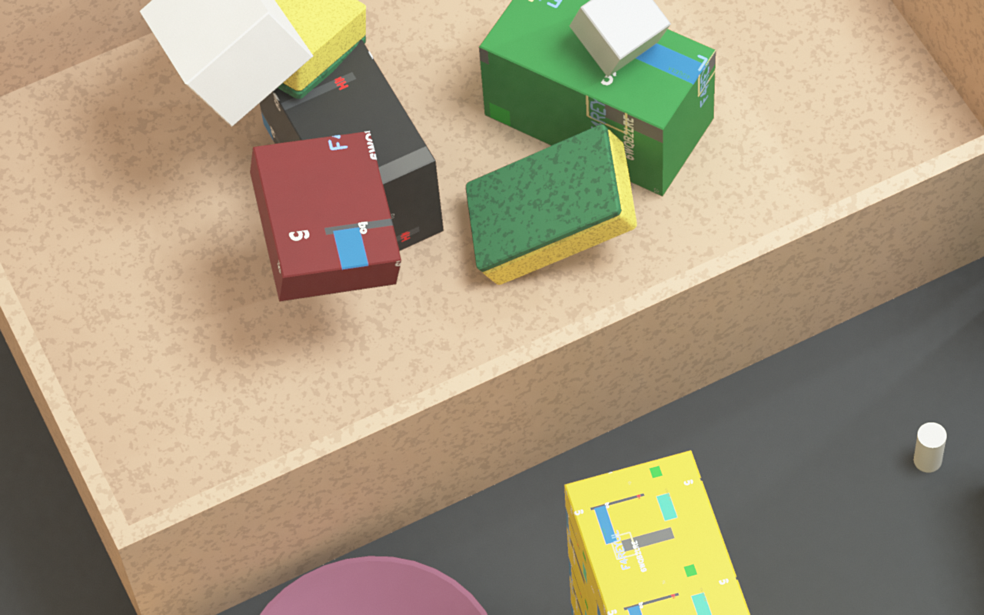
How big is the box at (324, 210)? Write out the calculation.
True span ≈ 9.1 cm
Opposite edges: (308, 139), (342, 291)
Span in pixels = √((342 − 308)² + (291 − 139)²) = 156 px
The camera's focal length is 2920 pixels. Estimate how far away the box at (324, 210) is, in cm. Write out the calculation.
Distance = focal length × true span / span in pixels = 2920 × 9.1 / 156 = 170.3 cm
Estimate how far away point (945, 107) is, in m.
1.798
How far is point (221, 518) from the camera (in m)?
1.564
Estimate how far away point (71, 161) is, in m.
1.809
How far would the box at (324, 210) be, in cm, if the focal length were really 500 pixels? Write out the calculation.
Distance = focal length × true span / span in pixels = 500 × 9.1 / 156 = 29.2 cm
